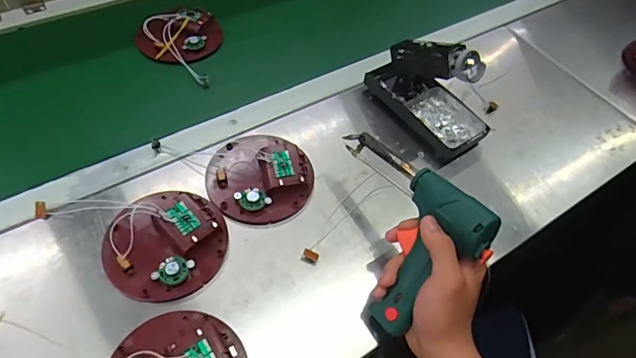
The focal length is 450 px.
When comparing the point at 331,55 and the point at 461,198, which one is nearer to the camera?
the point at 461,198

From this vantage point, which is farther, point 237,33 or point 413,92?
point 237,33

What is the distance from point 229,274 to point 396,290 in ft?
0.545

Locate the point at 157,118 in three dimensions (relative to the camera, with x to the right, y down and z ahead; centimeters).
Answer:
(-42.2, -15.9, 117.5)

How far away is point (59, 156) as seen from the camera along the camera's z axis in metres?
1.126

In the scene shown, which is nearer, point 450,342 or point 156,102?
point 450,342

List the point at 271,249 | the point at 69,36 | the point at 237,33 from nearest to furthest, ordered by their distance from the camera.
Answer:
1. the point at 271,249
2. the point at 69,36
3. the point at 237,33

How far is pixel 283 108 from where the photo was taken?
635mm

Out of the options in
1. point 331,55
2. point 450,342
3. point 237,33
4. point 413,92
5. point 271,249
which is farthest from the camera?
point 331,55

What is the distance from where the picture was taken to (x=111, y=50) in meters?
1.087

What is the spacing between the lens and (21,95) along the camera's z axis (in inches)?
40.10

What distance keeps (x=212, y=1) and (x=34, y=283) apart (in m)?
0.841

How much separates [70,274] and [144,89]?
808mm

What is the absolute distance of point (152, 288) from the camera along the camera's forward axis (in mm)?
431

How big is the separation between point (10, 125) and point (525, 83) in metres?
1.079

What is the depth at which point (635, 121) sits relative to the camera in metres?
0.676

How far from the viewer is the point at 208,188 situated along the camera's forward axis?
511 mm

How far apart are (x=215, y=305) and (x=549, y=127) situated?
526mm

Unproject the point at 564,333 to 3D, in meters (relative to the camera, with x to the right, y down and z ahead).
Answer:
(0.577, 0.361, 1.045)

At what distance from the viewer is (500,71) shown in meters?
0.719

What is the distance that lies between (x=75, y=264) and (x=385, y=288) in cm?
30.4

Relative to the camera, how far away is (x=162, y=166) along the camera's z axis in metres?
0.530

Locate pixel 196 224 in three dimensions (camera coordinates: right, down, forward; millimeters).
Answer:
(-124, 47, 458)
